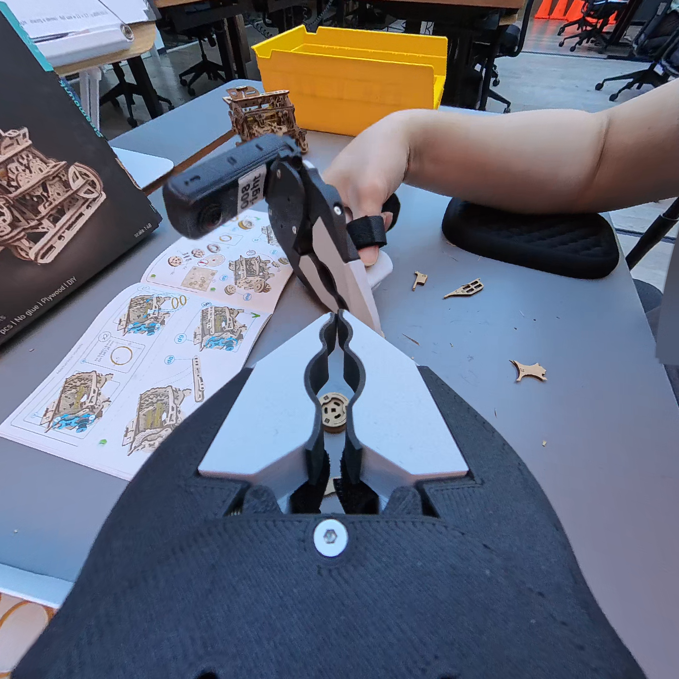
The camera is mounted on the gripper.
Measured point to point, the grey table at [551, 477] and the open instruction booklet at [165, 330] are 31 cm apart.
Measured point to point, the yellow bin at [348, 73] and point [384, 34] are 21 cm apart.
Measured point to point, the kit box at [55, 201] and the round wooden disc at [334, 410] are 29 cm apart.
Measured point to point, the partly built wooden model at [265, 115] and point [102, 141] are 22 cm apart.
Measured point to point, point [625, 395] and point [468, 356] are 12 cm apart.
